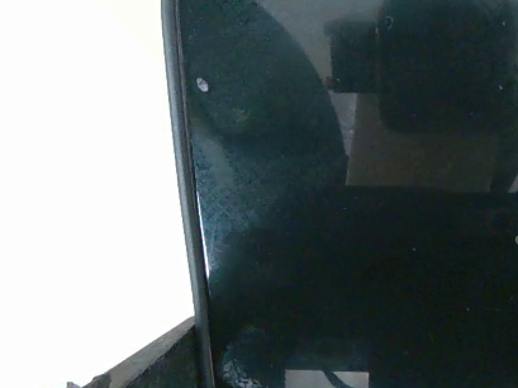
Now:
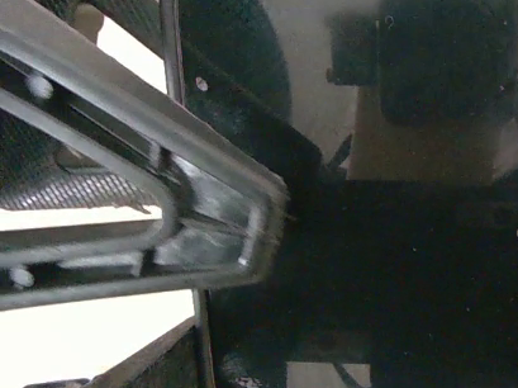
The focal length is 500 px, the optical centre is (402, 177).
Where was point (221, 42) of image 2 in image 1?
moved
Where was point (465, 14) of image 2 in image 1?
moved
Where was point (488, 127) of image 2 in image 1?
moved
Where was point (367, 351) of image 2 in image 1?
moved
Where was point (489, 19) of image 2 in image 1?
moved
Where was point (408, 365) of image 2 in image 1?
moved
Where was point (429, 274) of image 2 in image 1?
moved
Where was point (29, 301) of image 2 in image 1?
out of view
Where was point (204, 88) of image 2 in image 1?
moved
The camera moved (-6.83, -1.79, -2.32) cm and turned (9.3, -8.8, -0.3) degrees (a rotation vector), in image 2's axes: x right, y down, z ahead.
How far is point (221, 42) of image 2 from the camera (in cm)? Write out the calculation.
In image 1: it moved, so can't triangulate
Estimated depth ≈ 7.7 cm
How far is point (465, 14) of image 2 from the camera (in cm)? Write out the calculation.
In image 1: it moved, so can't triangulate
Estimated depth ≈ 7.4 cm
